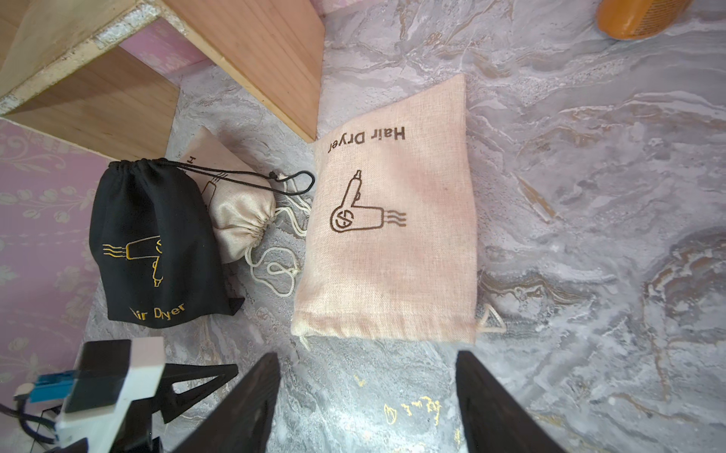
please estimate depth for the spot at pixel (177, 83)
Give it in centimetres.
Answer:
59.4 centimetres
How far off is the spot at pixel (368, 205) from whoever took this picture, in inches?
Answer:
9.8 inches
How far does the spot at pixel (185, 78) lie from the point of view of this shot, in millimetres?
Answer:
583 millimetres
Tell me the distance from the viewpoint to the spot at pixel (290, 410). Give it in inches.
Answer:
12.0 inches
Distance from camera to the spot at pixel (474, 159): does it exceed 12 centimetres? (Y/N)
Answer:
Y
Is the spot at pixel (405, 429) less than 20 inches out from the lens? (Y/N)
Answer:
Y
